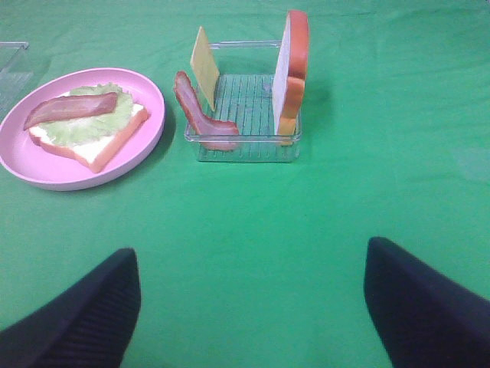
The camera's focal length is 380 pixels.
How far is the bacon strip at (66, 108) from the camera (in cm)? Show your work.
Physical size ≈ 12.0 cm
Opposite edges: (27, 116), (117, 98)
Size in pixels = √((117 - 27)² + (116 - 98)²) = 92 px
Distance from the camera = focal length · physical size / size in pixels = 380 · 12.0 / 92 = 49.6 cm
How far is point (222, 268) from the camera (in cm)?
37.6
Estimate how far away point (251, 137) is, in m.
0.431
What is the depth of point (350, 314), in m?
0.340
